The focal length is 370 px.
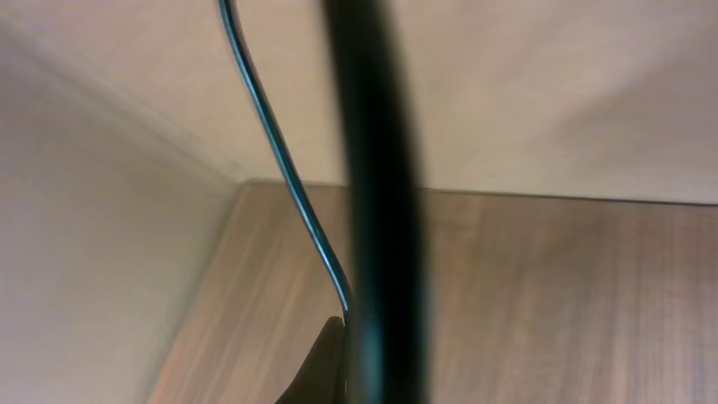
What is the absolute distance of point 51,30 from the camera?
0.324 metres

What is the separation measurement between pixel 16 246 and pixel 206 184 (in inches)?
8.76

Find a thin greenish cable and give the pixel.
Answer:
(285,167)

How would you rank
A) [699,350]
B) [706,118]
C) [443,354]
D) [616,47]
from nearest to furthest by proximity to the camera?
[616,47], [706,118], [699,350], [443,354]

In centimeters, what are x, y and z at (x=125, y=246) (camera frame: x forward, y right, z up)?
(45.9, -29.3, -5.8)

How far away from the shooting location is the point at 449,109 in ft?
0.810

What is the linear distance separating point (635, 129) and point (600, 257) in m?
0.118

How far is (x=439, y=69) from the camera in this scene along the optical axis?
0.215 m

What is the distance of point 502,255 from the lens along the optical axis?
32.9cm

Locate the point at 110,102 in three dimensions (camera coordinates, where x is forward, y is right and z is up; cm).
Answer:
(41.5, -28.2, 11.3)

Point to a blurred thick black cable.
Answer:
(376,168)

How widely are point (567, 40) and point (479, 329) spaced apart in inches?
9.17

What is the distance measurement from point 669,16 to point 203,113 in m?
0.394

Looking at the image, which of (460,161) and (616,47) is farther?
(460,161)

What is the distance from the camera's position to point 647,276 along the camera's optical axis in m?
0.267

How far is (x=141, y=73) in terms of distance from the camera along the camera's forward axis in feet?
1.163

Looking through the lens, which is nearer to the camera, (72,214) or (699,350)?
(699,350)

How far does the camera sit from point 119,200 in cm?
45.0

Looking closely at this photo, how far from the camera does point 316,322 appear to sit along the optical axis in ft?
1.314
